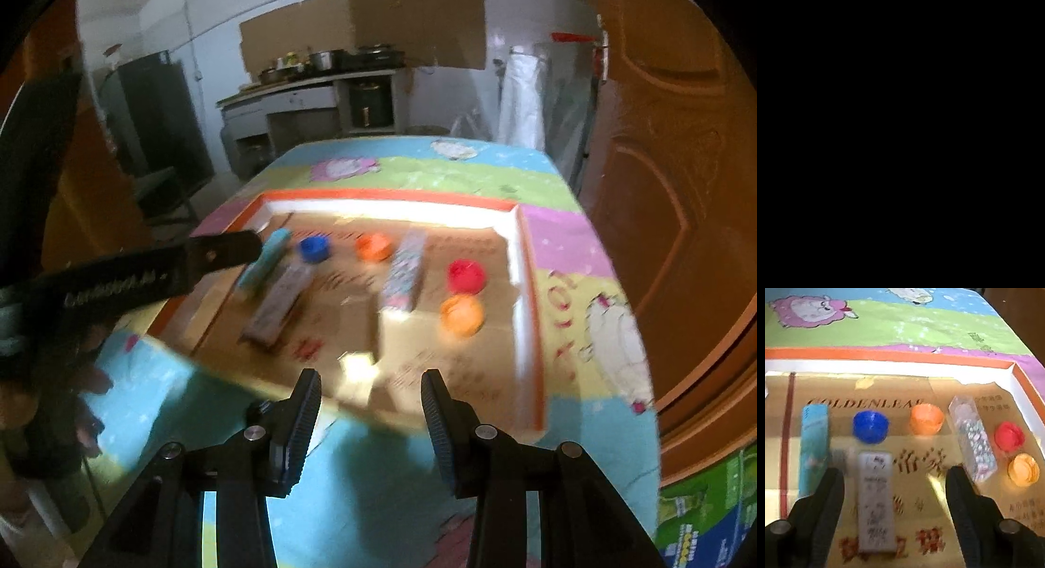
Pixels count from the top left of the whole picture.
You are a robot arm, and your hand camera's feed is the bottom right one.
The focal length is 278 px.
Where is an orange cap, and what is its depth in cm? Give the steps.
Location: (926, 418)
Edge pixels: (910, 418), (944, 420)
Apparent size = √((944 - 910)² + (420 - 418)²) = 34 px
Actual size ≈ 3.0 cm
Depth = focal length · actual size / apparent size = 278 · 3.0 / 34 = 24.5 cm
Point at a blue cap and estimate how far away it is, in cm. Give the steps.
Location: (871, 426)
Edge pixels: (852, 427), (888, 427)
Apparent size = 888 - 852 = 36 px
Actual size ≈ 2.9 cm
Depth = focal length · actual size / apparent size = 278 · 2.9 / 36 = 22.4 cm
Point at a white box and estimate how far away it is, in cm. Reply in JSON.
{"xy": [875, 502], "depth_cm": 18.1}
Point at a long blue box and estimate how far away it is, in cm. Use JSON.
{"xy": [814, 438], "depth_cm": 20.3}
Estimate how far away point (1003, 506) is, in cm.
21.1
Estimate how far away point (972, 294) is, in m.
0.576
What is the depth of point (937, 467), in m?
0.225
